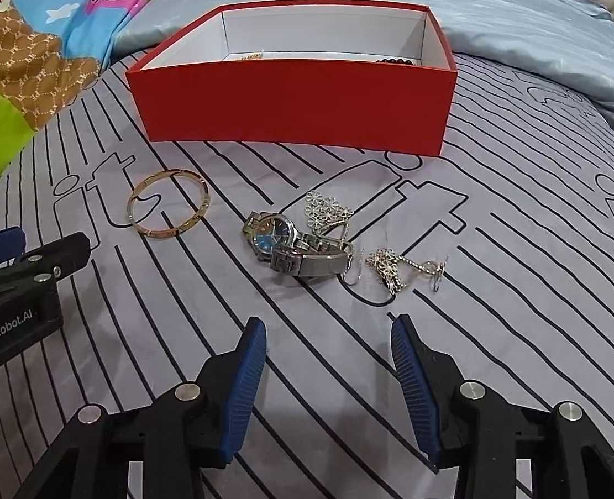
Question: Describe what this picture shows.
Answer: A gripper with two blue-padded fingers faces a watch, a gold-coloured bangle and some silvery chain jewellery lying on striped fabric in front of a red box.

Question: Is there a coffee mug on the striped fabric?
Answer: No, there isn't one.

Question: What's the camera depth reading for the point at (x=520, y=25) in centimetres?
Answer: 35.7

Question: Which object lies further away from the lens, the point at (x=283, y=167) or the steel watch at (x=296, y=246)?
Answer: point at (x=283, y=167)

Question: Guess how far the point at (x=255, y=263) is from the lens. Give it in centimetres.
Answer: 17.7

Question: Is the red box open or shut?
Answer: The red box is open.

Question: How far is the point at (x=281, y=100) located from the steel watch at (x=296, y=246) in centimetres?
Answer: 10.0

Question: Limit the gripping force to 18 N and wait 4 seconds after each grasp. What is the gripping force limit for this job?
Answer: The gripping force limit is 18 N.

